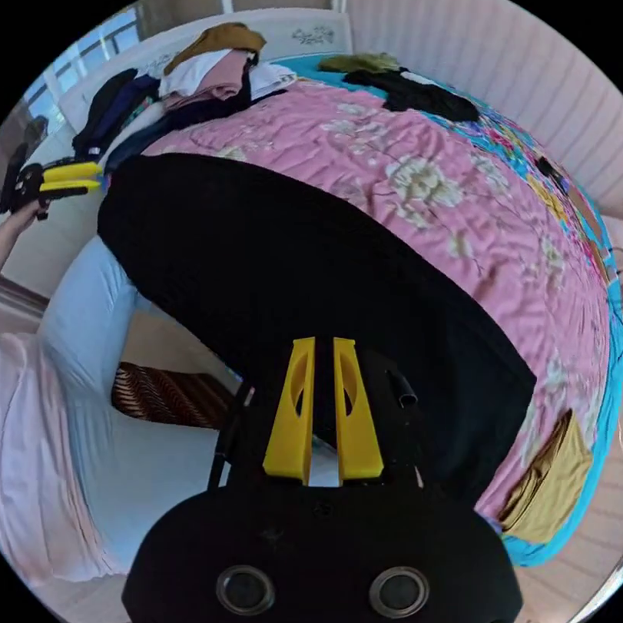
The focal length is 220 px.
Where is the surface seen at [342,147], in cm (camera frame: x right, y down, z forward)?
(10.2, -58.9, 65.1)

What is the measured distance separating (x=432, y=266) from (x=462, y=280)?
10.2 cm

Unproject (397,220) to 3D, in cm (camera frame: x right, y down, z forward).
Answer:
(21.9, -24.2, 51.1)

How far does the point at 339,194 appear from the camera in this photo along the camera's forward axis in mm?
556

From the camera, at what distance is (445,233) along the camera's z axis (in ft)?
1.61

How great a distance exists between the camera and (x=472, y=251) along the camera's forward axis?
469 mm

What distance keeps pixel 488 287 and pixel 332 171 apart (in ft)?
1.81

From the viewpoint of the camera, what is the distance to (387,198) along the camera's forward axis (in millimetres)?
551

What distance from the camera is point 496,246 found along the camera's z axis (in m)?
0.47

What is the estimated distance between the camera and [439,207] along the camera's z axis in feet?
1.75

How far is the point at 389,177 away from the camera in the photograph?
595 mm

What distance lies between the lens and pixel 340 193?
0.56 meters

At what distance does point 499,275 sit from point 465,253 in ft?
0.38

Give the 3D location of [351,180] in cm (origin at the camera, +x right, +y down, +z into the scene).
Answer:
(11.5, -39.6, 58.4)

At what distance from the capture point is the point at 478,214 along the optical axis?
52.0 cm
